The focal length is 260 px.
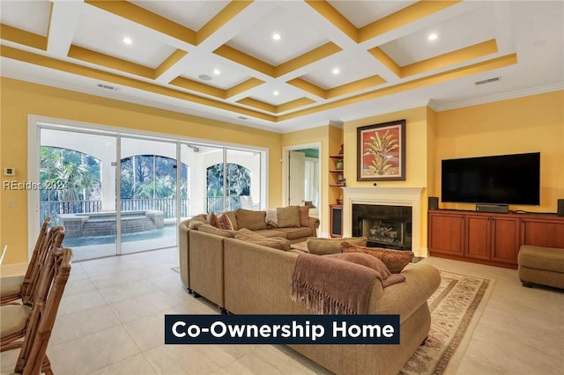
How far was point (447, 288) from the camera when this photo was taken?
334 centimetres

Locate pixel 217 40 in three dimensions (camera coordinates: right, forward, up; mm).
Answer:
(-755, 3086, 1711)

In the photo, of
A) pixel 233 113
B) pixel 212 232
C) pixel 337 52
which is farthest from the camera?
pixel 233 113

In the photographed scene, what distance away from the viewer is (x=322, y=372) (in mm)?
1816

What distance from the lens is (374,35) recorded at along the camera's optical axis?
9.76 feet

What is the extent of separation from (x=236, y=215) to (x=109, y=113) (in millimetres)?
2843

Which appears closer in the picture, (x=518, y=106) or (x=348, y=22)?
(x=348, y=22)

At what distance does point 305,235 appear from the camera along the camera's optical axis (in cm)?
514

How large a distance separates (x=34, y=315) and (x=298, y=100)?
529 cm

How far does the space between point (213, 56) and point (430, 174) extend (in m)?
4.27

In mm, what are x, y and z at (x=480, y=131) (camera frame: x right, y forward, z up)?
(3559, 4738, 1002)

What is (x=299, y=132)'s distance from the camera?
23.6 feet

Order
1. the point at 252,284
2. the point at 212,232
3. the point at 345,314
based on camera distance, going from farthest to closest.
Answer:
the point at 212,232, the point at 252,284, the point at 345,314

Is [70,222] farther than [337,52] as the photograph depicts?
Yes

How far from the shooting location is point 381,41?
3.06 meters

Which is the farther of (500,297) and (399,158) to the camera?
(399,158)

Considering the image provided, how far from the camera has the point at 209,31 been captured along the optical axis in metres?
2.99

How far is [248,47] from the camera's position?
354 centimetres

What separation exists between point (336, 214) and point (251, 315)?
4.53 metres

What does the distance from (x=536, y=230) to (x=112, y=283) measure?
5.98m

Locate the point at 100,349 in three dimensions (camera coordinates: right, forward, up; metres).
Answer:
(-1.43, 2.08, -1.28)

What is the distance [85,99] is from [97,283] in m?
2.96

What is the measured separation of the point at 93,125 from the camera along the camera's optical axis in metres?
4.45
